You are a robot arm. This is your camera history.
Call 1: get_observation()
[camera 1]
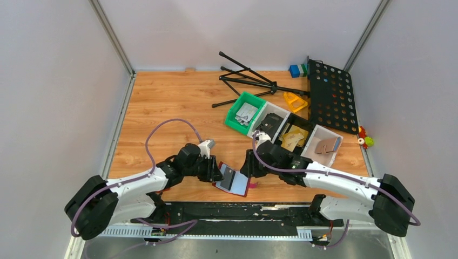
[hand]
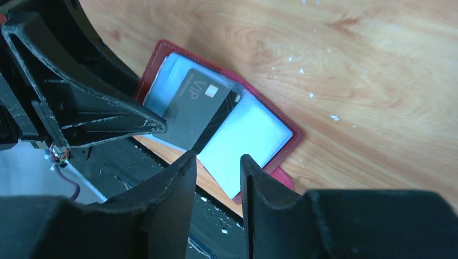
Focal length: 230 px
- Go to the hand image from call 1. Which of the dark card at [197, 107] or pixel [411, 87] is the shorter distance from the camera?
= pixel [411, 87]
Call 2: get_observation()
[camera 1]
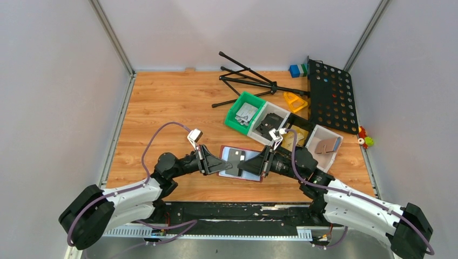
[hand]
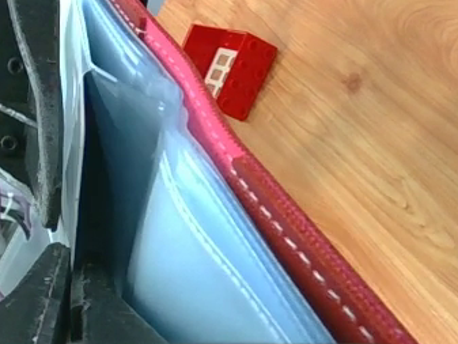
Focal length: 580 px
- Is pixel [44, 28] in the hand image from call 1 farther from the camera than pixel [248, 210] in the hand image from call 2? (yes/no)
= yes
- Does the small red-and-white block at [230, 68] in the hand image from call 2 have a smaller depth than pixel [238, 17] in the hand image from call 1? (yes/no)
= no
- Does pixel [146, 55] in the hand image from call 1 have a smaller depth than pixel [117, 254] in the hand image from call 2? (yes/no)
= no
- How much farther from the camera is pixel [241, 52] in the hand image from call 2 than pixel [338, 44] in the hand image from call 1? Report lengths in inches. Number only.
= 11.2
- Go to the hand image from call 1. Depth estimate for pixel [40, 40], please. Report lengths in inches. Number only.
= 5.2
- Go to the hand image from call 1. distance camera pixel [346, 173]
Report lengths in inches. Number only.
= 7.4
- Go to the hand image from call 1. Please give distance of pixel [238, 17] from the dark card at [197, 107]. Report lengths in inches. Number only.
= 3.6
